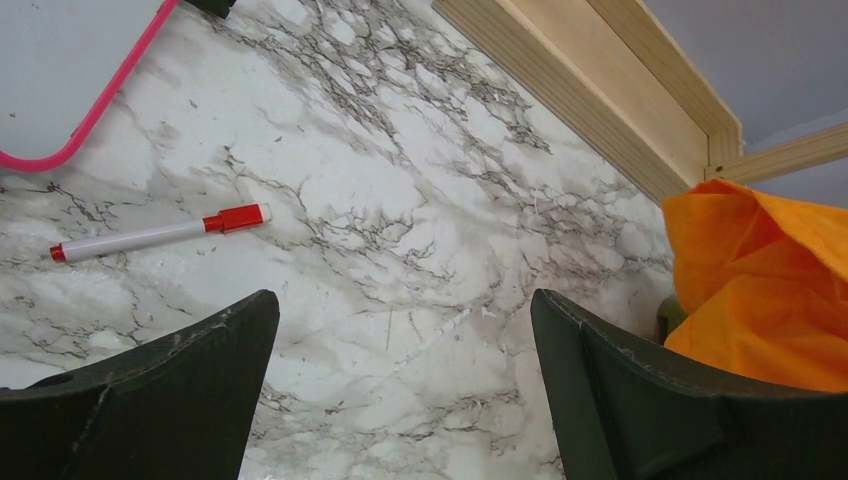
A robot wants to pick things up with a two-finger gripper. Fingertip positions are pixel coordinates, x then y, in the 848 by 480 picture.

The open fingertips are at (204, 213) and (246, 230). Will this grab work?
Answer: No

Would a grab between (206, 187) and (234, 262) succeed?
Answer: Yes

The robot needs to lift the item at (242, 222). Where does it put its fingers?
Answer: [[194, 197], [217, 256]]

